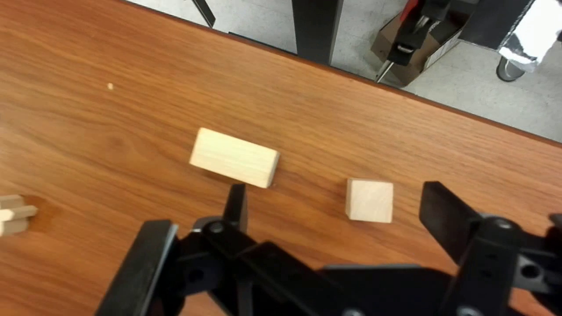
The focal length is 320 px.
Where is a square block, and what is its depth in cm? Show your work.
Position in the image: (369, 196)
Opposite edges: (346, 198), (392, 202)
Size in the image = √((392 − 346)² + (202 − 198)²) = 46 px
Actual size ≈ 3.2 cm
Distance = focal length × actual size / size in the image = 320 × 3.2 / 46 = 22.3 cm
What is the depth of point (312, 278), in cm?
8.3
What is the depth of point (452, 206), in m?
0.134
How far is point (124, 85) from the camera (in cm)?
28.1
